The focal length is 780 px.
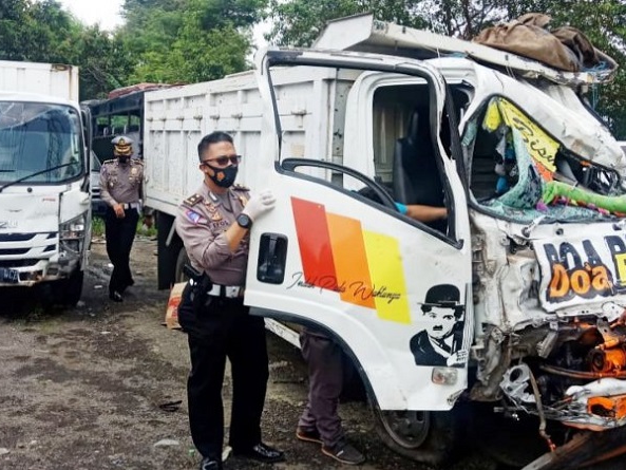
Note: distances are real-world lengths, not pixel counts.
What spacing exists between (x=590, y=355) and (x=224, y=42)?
19520 mm

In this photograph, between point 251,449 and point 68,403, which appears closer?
point 251,449

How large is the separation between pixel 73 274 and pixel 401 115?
4.66 meters

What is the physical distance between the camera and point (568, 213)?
3.94 metres

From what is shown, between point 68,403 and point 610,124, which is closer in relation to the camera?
point 68,403

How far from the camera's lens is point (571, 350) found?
3.75 meters

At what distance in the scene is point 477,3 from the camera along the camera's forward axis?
51.6ft

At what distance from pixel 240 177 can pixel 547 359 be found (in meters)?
3.39

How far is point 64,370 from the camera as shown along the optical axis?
6.19m

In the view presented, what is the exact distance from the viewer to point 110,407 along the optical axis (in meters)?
5.37

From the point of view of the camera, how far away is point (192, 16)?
23851mm

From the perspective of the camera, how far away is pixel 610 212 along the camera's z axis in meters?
4.09

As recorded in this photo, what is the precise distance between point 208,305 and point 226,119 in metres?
3.08

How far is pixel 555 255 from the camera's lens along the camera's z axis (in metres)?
3.65

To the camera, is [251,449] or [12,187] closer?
[251,449]

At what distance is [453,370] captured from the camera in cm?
364

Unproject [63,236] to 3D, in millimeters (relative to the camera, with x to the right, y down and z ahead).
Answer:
(-2471, 11, 7587)

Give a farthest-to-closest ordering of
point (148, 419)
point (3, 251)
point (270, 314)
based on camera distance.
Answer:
point (3, 251) > point (148, 419) > point (270, 314)

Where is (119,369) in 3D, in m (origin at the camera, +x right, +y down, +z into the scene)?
(-1.58, 1.10, 6.27)

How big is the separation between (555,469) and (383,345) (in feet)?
3.53

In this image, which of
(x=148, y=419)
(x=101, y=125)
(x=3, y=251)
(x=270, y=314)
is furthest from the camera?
(x=101, y=125)

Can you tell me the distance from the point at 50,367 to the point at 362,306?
357 cm

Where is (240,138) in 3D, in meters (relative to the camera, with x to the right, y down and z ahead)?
(-0.61, -0.81, 6.50)
